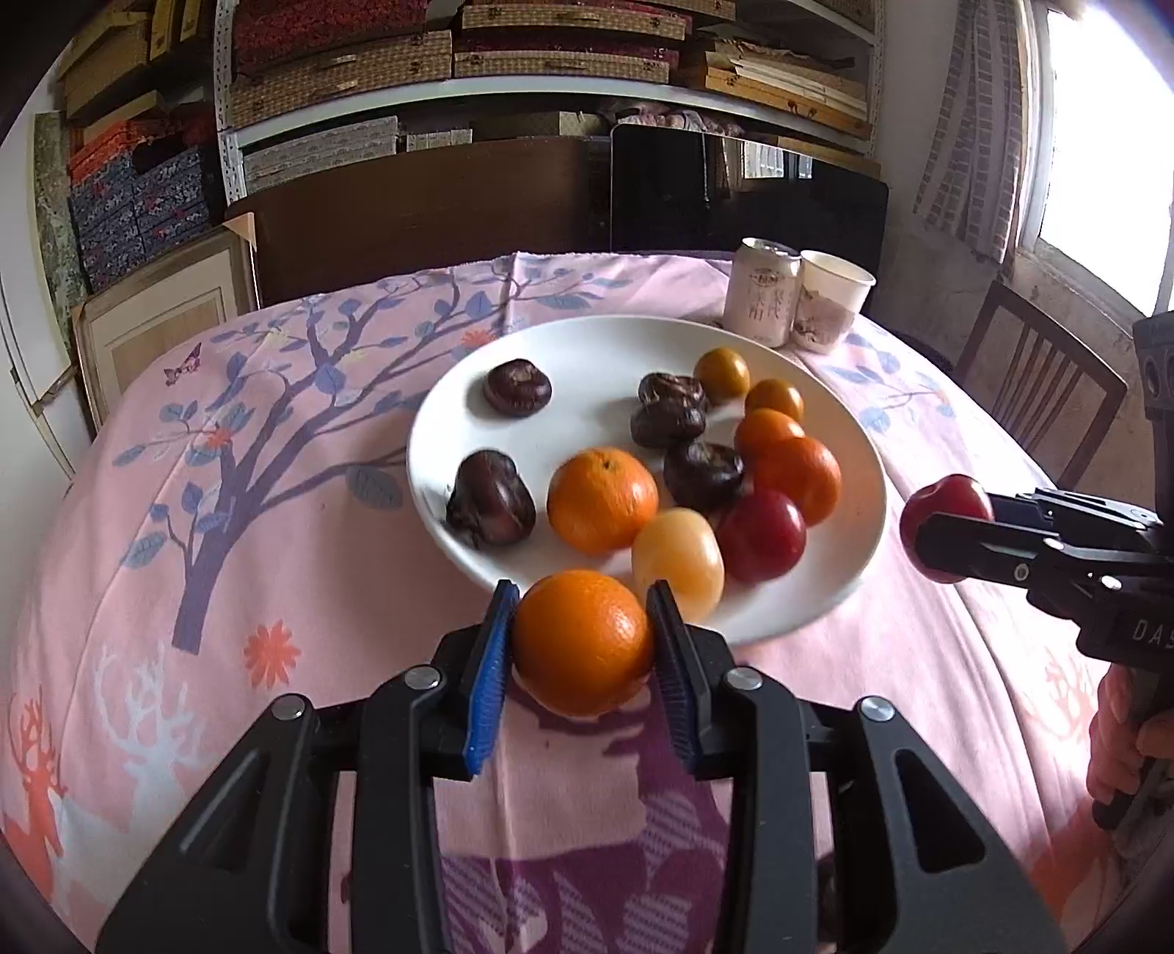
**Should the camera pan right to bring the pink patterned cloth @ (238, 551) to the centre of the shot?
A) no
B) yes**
A

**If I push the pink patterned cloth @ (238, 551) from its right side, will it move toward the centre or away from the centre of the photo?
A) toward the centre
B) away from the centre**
B

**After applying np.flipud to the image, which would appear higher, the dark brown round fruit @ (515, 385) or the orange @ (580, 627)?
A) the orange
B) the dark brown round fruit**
A

